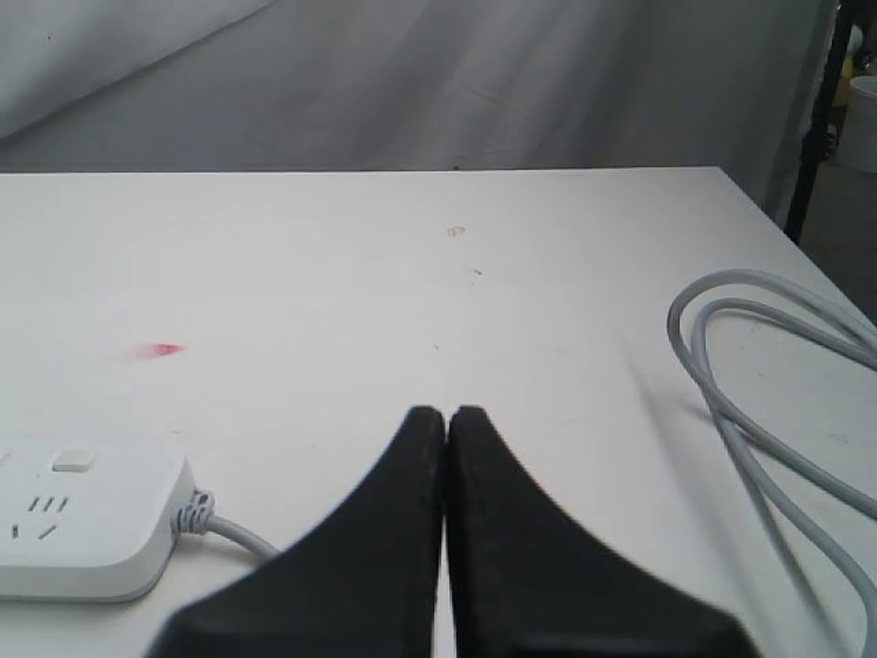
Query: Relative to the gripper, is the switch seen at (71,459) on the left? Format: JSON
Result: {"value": true}
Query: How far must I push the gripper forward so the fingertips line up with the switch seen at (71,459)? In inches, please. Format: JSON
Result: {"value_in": 6.8}
